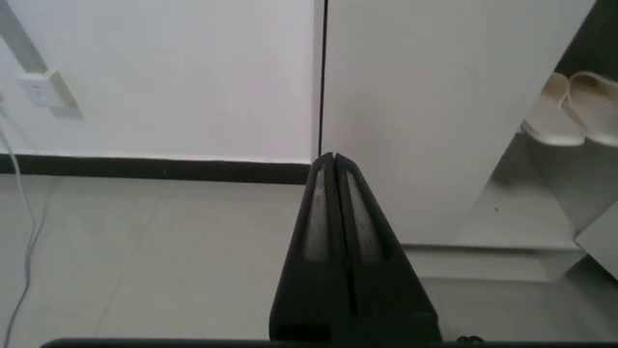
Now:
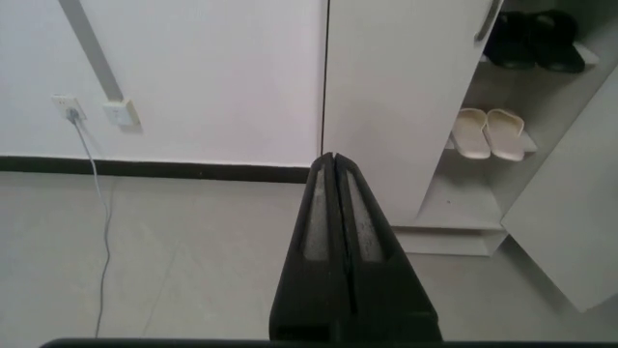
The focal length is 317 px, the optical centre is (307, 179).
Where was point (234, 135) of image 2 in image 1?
[203, 121]
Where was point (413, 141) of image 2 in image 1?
[471, 116]
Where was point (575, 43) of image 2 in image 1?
out of view
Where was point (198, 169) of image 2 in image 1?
[160, 167]
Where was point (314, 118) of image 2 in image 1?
[310, 96]
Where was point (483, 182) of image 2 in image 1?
[539, 182]
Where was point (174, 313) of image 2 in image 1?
out of view
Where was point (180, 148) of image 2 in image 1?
[133, 139]
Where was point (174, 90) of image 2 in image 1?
[114, 56]
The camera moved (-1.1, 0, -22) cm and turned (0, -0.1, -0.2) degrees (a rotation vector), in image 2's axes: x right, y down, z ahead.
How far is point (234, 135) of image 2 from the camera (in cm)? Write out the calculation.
Same point in image 1: (203, 121)
Lens distortion: small
Without the rotation = (203, 121) rotated by (0, 0.1, 0.2) degrees = (204, 121)
Parallax in x = 204 - 234 = -30 px
Pixels from centre = 204 - 307 = -103 px
Depth = (focal length * move right - pixels from centre * move ahead) / parallax = (317 * (-1.1) - (-103) * (-22)) / (-30) = (-348.7 - 2266) / (-30) = -2614.7 / (-30) = 87.2 cm
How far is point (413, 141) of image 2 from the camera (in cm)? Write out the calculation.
Same point in image 1: (471, 116)
Lens distortion: small
Without the rotation = (471, 116) rotated by (0, 0.1, 0.2) degrees = (472, 117)
Parallax in x = 472 - 413 = 59 px
Pixels from centre = 472 - 307 = 165 px
Depth = (focal length * move right - pixels from centre * move ahead) / parallax = (317 * (-1.1) - 165 * (-22)) / 59 = (-348.7 - (-3630)) / 59 = 3281.3 / 59 = 55.6 cm
